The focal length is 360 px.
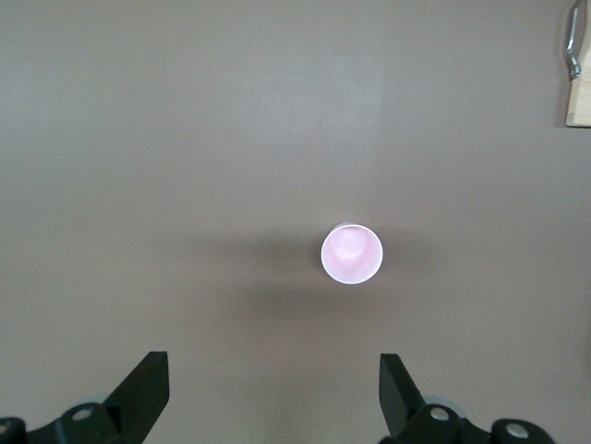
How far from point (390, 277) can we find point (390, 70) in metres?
0.29

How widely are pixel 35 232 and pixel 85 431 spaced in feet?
1.89

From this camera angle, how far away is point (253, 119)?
1.657ft

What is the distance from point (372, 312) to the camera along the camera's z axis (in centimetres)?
54.5

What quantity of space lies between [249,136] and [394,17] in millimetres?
251

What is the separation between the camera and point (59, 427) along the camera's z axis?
9.9 centimetres

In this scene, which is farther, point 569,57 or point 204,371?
point 204,371

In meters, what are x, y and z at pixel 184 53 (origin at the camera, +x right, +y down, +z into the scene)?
(-0.159, -0.240, 0.494)

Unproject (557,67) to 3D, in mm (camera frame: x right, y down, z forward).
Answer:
(345, -211, 472)

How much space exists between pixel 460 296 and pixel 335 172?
10.35 inches

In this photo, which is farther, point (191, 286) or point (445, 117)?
point (191, 286)

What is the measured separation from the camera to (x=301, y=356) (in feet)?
1.85

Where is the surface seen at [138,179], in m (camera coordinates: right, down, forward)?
(-0.238, -0.068, 0.528)

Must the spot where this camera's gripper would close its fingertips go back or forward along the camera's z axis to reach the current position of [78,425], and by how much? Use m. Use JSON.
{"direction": "back", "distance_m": 0.065}

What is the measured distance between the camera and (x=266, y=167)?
516 millimetres

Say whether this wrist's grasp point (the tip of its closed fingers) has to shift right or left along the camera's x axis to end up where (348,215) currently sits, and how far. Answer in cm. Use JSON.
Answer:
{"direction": "right", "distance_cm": 8.3}

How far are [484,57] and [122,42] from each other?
19.56 inches

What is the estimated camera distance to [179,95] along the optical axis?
0.51m

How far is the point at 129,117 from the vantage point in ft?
1.69

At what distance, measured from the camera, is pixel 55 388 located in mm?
596

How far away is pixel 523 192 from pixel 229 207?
0.42 meters

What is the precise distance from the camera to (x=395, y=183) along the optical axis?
0.51m

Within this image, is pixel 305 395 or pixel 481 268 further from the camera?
pixel 305 395

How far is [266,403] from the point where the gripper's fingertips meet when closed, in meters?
0.48

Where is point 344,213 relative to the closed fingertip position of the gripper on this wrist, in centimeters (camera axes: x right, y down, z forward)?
(7.8, -8.1, 35.7)
